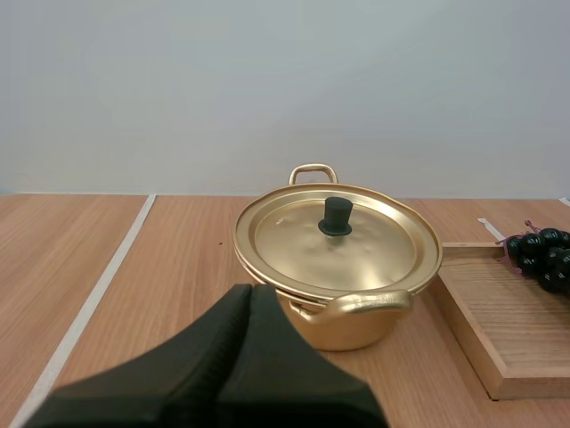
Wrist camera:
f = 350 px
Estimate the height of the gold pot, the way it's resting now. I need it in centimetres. It stands 10 cm high.
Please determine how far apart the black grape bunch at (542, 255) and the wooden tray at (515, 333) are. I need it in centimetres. Close to 9 cm.
